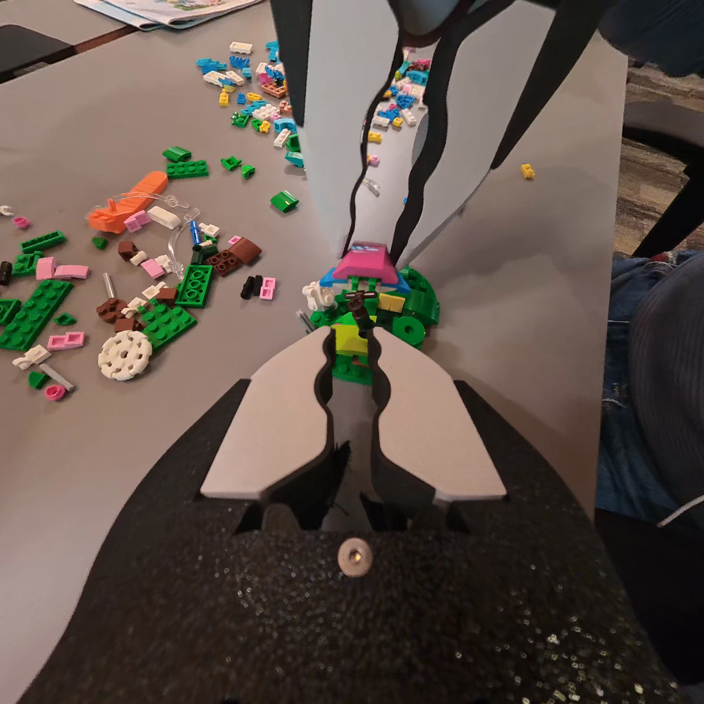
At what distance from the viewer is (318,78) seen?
9.5 centimetres

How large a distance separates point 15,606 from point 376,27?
243 mm

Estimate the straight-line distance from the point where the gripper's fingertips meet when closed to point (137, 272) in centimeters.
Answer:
15.9

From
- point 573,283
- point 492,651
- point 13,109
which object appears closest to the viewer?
point 492,651

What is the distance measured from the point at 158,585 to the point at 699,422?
32.2cm

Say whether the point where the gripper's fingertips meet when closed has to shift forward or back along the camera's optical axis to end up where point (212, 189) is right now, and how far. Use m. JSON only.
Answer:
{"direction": "forward", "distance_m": 0.098}

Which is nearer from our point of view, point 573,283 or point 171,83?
point 573,283

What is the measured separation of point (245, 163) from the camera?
0.26 meters

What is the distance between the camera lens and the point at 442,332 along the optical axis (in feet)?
0.64

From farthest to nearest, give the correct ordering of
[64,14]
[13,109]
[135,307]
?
1. [64,14]
2. [13,109]
3. [135,307]

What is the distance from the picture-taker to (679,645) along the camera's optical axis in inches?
5.74

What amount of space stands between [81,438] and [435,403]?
17.3cm

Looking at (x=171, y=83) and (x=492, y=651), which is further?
(x=171, y=83)

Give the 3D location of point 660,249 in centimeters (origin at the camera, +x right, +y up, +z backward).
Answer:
(50.9, 16.9, -48.7)

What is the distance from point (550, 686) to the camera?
0.04 m

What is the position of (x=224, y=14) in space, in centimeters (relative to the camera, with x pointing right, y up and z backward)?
(-17.6, 46.8, -40.9)

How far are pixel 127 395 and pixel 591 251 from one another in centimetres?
34.5

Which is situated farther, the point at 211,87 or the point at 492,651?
the point at 211,87

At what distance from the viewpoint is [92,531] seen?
13.0cm

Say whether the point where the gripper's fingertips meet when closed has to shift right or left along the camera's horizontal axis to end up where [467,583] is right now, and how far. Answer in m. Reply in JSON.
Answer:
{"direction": "right", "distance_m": 0.018}

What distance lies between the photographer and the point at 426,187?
0.12m

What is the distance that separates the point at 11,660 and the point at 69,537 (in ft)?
0.13

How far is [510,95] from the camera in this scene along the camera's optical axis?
3.80 inches

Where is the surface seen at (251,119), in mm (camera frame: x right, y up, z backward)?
(-100, 232, -295)

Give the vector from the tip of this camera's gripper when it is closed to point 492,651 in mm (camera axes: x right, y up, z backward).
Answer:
(19, -50, 103)

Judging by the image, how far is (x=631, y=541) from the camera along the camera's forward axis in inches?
6.69

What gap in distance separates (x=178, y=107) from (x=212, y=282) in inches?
9.11
